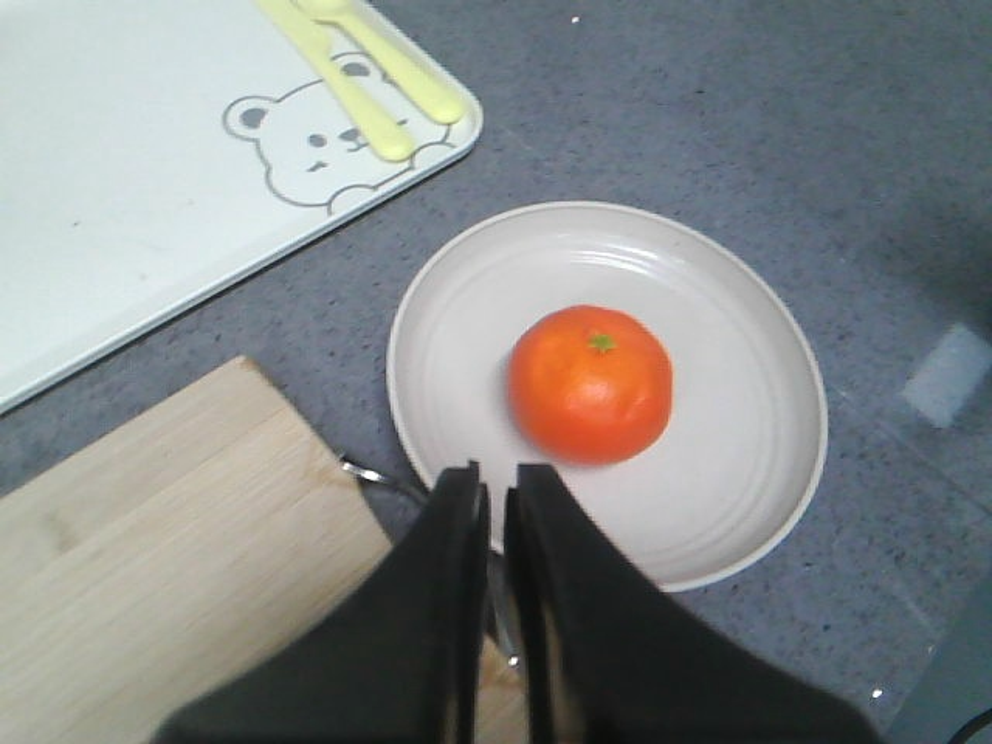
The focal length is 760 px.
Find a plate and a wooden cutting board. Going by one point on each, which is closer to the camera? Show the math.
Plate: pixel (718, 492), depth ≈ 34.7 cm
Wooden cutting board: pixel (188, 543), depth ≈ 29.4 cm
Comparison: 29.4 < 34.7
Closer to the camera: wooden cutting board
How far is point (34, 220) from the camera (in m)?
0.38
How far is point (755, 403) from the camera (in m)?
0.37
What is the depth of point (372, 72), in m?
0.46
